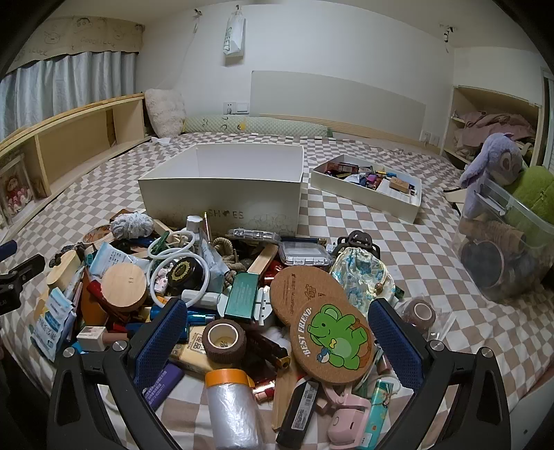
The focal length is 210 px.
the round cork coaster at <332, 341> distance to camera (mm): 183
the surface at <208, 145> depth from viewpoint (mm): 529
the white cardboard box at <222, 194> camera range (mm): 332
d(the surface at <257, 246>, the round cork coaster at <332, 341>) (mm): 201
